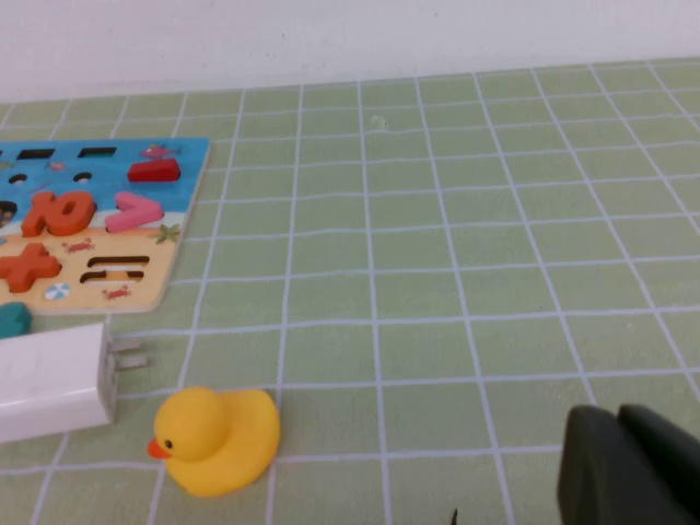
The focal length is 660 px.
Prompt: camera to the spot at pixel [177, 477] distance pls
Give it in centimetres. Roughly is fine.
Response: Around 25 centimetres.

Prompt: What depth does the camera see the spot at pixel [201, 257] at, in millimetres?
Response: Around 352 millimetres.

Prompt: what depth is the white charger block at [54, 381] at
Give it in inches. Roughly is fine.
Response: Around 10 inches.

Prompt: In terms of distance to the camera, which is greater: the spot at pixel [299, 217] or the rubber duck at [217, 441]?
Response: The spot at pixel [299, 217].

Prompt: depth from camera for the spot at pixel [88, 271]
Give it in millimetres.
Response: Around 343 millimetres.

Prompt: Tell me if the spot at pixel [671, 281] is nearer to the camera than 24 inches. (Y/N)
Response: Y.

